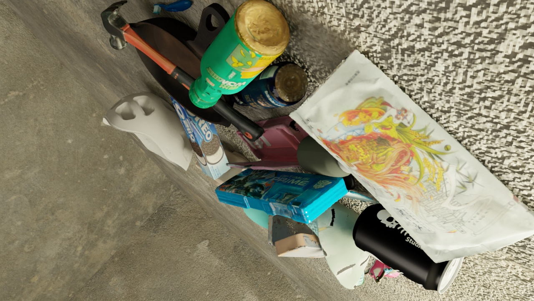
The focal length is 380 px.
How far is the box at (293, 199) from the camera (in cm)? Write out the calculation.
Edges: (224, 182), (372, 200)
True size ≈ 25.2 cm
Size in the image = sqrt((372 - 224)^2 + (200 - 182)^2) = 149 px
Depth = focal length * true size / size in the image = 380 * 25.2 / 149 = 64.3 cm
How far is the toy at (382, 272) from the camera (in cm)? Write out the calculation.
Edges: (375, 260), (397, 276)
True size ≈ 6.0 cm
Size in the image = sqrt((397 - 375)^2 + (276 - 260)^2) = 27 px
Depth = focal length * true size / size in the image = 380 * 6.0 / 27 = 84.4 cm
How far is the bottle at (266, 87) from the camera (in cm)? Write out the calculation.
Edges: (235, 101), (307, 77)
True size ≈ 10.7 cm
Size in the image = sqrt((307 - 235)^2 + (101 - 77)^2) = 76 px
Depth = focal length * true size / size in the image = 380 * 10.7 / 76 = 53.5 cm
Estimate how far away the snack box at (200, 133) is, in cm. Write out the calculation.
Edges: (174, 98), (208, 175)
True size ≈ 19.6 cm
Size in the image = sqrt((208 - 174)^2 + (175 - 98)^2) = 84 px
Depth = focal length * true size / size in the image = 380 * 19.6 / 84 = 88.7 cm
